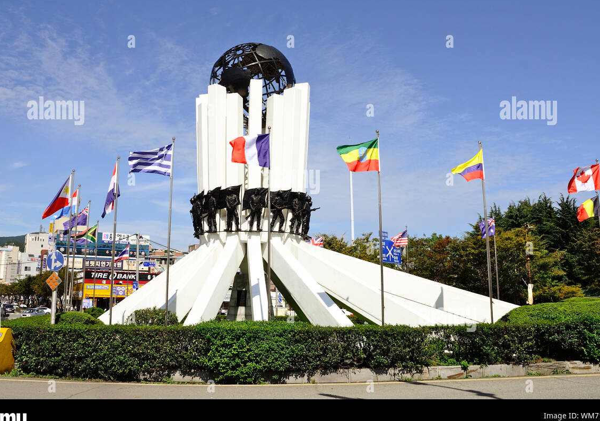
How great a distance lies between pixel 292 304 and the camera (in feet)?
78.4

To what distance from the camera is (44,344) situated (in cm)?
1269

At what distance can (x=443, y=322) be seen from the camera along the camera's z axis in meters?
17.5

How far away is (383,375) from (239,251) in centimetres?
1119

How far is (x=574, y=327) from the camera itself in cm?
1317

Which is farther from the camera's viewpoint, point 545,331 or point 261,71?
point 261,71

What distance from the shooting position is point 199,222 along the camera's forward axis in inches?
936

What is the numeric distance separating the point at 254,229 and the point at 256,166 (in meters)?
3.16

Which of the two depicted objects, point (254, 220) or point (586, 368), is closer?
point (586, 368)

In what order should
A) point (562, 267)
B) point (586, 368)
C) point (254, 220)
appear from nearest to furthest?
point (586, 368) < point (254, 220) < point (562, 267)

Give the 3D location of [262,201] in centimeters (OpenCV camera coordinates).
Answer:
(-177, -44, 2215)

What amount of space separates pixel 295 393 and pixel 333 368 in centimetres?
184

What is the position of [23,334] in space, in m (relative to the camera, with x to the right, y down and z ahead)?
(-7.97, 3.58, 13.32)

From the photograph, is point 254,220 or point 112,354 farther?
point 254,220

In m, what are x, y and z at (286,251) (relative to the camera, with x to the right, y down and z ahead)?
(-0.63, 1.92, 21.81)

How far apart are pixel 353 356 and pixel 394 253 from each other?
73.9 ft

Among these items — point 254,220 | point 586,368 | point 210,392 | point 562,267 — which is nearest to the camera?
point 210,392

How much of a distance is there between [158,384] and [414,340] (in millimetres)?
6713

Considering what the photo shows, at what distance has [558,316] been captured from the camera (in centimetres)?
1397

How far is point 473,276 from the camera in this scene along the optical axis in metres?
36.3

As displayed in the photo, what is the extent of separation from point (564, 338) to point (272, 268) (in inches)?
483

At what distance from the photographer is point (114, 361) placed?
1208 cm
